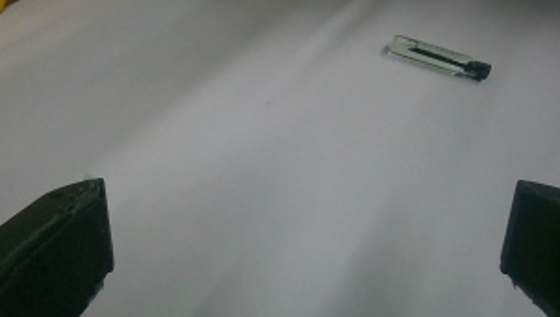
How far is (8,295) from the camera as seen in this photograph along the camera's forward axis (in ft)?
0.19

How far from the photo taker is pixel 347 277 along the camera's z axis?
14.2 cm

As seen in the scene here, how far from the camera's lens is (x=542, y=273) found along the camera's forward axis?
0.252 ft

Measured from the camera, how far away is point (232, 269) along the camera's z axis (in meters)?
0.14

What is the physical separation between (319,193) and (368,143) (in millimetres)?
37

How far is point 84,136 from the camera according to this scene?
0.17 m

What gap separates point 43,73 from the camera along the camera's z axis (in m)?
0.19

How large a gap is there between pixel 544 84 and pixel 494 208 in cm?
9.9

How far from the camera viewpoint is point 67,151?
0.529 feet

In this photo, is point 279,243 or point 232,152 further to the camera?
point 232,152

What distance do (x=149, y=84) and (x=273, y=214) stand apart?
8.9 cm

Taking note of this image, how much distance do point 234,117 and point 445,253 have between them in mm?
104

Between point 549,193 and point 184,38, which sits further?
point 184,38

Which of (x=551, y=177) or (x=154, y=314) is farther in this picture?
(x=551, y=177)

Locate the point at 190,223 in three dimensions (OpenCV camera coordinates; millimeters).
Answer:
(-33, 24, 148)

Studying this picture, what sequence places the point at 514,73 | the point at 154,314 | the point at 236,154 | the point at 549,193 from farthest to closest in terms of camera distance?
the point at 514,73, the point at 236,154, the point at 154,314, the point at 549,193

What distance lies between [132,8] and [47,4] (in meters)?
0.04

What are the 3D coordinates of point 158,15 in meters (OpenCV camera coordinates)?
(-0.067, -0.079, 0.221)

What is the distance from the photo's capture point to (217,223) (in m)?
0.15

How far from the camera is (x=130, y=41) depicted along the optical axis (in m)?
0.21

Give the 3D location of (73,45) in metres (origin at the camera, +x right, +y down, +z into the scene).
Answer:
(-0.104, -0.057, 0.199)

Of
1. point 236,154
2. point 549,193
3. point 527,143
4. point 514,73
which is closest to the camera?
point 549,193

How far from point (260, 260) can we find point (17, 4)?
194mm
